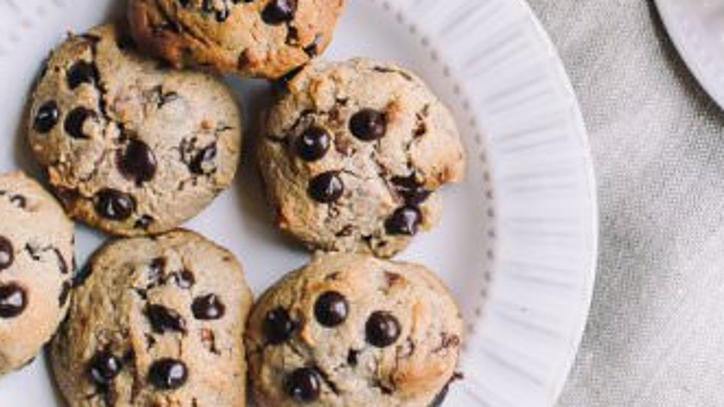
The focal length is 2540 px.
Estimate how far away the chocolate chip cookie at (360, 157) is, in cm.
71.5
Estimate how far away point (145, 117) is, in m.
0.714
